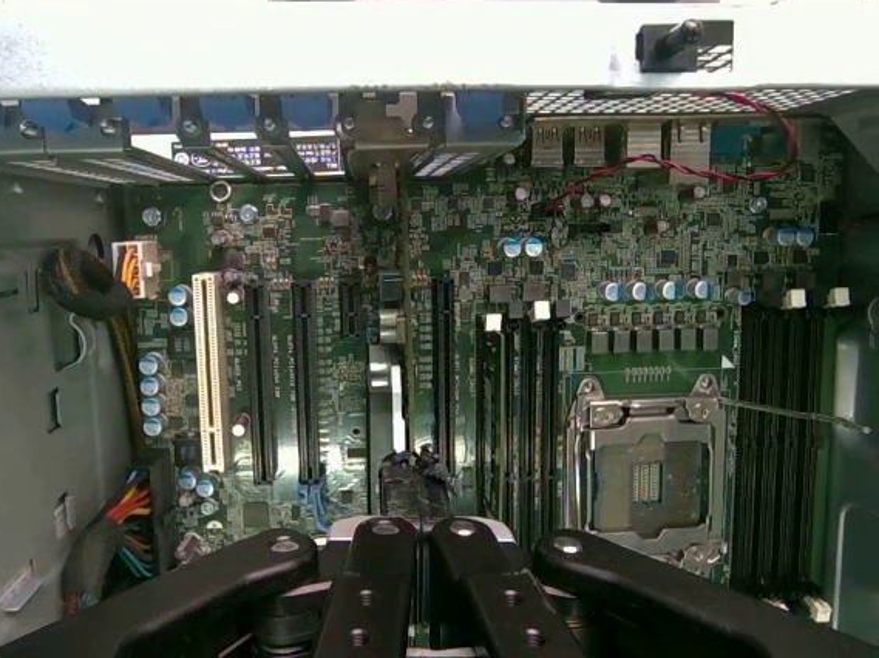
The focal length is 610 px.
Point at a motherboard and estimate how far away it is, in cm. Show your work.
Position in the image: (519, 337)
Edge pixels: (140, 347), (746, 351)
Apparent size = √((746 − 140)² + (351 − 347)²) = 606 px
Physical size ≈ 27.5 cm
Distance from the camera = focal length × physical size / apparent size = 610 × 27.5 / 606 = 27.7 cm
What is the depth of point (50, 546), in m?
0.204
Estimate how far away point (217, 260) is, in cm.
26.6
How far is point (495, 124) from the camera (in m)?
0.158
